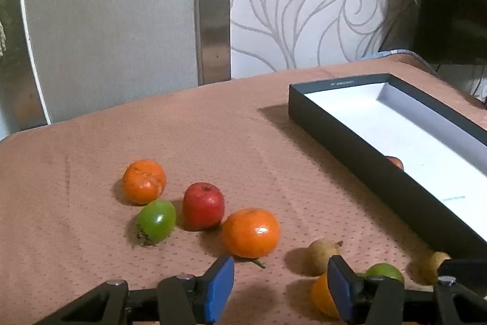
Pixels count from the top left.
If the image is turned a quarter turn counterclockwise, does the big orange at 250,232 end up lower or higher than the tangerine at 144,182? higher
To tow the tangerine at 144,182 toward the nearer side edge of the picture, do you pull it left? yes
Turn this photo 90° to the right: does the big orange at 250,232 end up above or below the green fruit at 156,220? below
If someone viewed this photo upside down, would the big orange at 250,232 look higher than the tangerine at 144,182 to them? yes
